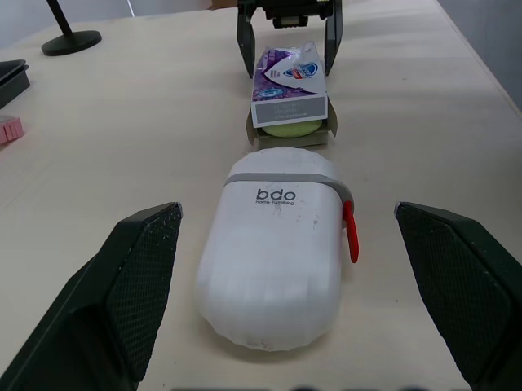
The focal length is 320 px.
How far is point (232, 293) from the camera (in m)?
0.124
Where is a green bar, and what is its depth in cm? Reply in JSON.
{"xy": [290, 128], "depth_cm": 23.9}
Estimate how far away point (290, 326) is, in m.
0.120
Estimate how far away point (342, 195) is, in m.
0.164
